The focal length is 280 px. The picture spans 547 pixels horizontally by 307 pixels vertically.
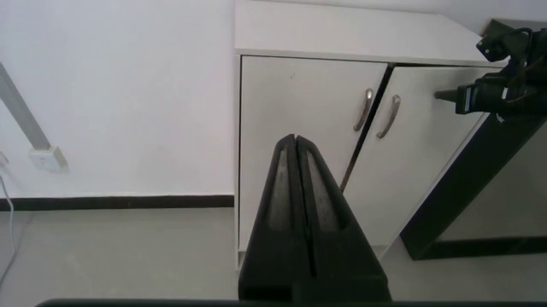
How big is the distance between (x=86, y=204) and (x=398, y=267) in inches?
41.87

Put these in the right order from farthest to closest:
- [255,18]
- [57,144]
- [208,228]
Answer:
[208,228], [57,144], [255,18]

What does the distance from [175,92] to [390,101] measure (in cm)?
50.1

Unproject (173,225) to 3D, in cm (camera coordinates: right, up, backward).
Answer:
(-33.3, -23.4, -94.4)

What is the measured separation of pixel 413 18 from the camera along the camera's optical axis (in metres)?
0.584

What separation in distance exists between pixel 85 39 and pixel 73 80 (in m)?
0.112

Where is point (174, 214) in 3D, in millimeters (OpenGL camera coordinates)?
(-337, -202, -973)

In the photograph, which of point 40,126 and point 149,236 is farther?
point 149,236

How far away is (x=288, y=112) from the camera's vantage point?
1.489 ft

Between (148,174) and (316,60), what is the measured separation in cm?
68.8

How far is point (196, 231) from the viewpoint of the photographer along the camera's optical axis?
3.078 ft

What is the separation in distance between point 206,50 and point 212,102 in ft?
0.447

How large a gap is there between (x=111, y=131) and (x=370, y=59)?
68.1 centimetres

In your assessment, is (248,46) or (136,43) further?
(136,43)

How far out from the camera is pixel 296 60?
0.393m

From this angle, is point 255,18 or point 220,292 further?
point 220,292

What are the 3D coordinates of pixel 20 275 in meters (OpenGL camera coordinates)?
(-0.724, -0.345, -0.803)

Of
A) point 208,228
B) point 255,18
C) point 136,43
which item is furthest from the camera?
point 208,228

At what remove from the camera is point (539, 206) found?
2.611 ft

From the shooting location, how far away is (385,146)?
0.543 meters

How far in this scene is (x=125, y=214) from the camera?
956 millimetres

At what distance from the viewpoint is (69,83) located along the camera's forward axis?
658mm

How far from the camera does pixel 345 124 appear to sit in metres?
0.493
